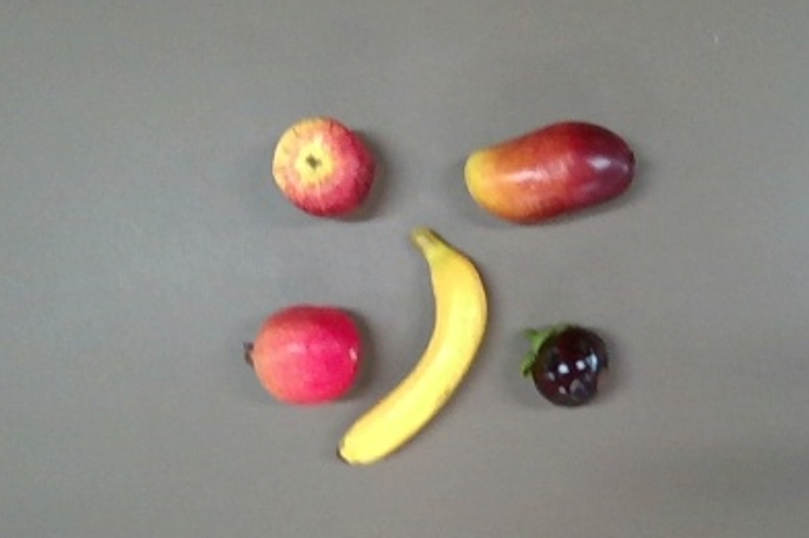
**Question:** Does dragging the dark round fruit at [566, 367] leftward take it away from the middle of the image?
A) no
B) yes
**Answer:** A

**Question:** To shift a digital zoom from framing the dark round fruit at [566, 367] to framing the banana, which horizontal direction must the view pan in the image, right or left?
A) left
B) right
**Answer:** A

